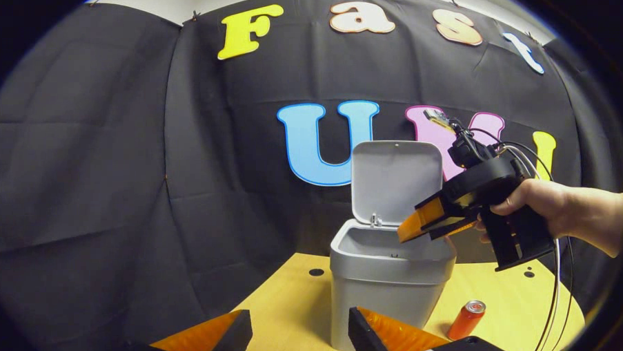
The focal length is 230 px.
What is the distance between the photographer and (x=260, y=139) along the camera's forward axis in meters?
0.767

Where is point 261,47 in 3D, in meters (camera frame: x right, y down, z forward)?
(-0.171, -0.548, 0.675)

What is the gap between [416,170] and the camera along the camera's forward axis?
1.390ft

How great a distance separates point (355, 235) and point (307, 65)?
0.614 metres

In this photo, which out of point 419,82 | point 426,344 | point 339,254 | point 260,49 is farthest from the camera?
point 260,49

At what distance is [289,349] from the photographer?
361 mm

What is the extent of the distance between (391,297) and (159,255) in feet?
2.512

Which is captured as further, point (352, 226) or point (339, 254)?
point (352, 226)

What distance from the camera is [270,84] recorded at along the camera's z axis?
705 mm

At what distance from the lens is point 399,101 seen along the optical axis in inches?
24.44

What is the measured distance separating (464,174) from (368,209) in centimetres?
30.1

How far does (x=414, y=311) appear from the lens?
28.2 centimetres

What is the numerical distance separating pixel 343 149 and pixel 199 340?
2.224 feet

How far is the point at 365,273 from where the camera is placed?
0.296 m

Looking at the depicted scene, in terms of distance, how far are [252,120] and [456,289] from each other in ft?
3.186

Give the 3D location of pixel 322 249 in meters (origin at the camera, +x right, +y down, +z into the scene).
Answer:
(0.046, 0.328, 0.827)

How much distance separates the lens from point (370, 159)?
446mm

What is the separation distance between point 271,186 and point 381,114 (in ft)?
1.566

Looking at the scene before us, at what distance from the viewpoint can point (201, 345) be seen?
0.069m

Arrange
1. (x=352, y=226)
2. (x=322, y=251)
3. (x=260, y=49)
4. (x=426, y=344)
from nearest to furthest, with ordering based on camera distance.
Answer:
1. (x=426, y=344)
2. (x=352, y=226)
3. (x=260, y=49)
4. (x=322, y=251)

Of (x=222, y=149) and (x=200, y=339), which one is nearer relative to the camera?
(x=200, y=339)

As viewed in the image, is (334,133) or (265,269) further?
(265,269)

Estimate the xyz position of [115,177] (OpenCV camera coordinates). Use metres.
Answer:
(-0.609, -0.024, 0.489)
